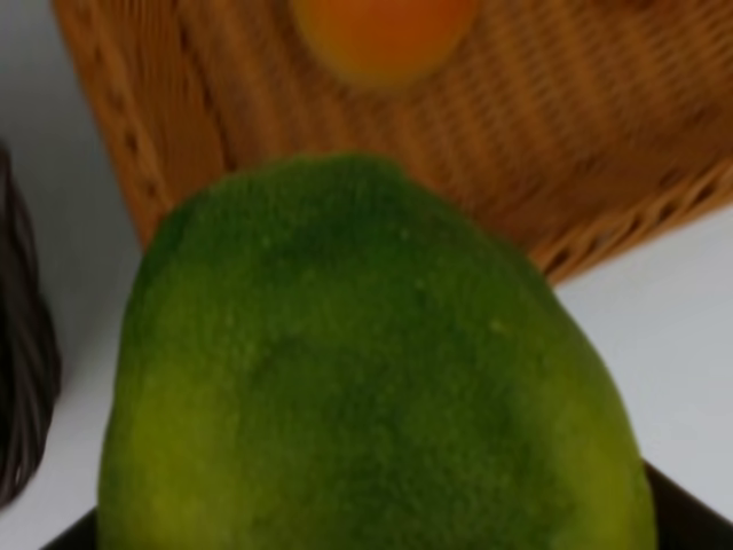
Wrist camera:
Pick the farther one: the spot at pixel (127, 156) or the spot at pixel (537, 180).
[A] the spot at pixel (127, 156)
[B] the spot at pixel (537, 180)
[B] the spot at pixel (537, 180)
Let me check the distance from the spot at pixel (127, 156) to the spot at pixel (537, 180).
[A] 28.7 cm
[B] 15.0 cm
[B] 15.0 cm
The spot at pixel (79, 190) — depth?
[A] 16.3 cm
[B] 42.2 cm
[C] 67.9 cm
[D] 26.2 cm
[D] 26.2 cm
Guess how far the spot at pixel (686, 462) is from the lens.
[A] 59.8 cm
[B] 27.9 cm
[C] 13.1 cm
[B] 27.9 cm
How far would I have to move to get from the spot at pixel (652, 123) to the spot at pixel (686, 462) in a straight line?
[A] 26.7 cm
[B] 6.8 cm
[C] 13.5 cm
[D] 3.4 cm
[C] 13.5 cm
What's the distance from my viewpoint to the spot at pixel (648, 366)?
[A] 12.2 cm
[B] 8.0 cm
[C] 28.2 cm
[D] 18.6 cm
[C] 28.2 cm
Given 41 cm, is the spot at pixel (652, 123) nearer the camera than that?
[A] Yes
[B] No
[A] Yes
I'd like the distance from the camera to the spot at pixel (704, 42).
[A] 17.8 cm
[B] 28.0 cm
[B] 28.0 cm
